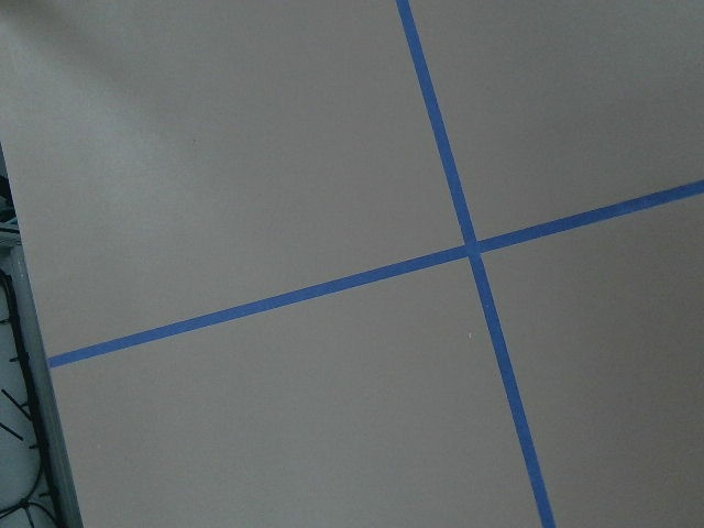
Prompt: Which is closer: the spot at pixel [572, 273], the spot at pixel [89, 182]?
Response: the spot at pixel [572, 273]

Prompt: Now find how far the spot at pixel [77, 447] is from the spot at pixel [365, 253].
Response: Best guess: 0.317 m.

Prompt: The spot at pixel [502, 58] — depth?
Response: It's roughly 0.428 m from the lens.

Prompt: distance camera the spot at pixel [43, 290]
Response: Its depth is about 0.477 m.

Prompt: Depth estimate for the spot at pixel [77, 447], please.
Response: The camera is 0.466 m from the spot at pixel [77, 447].

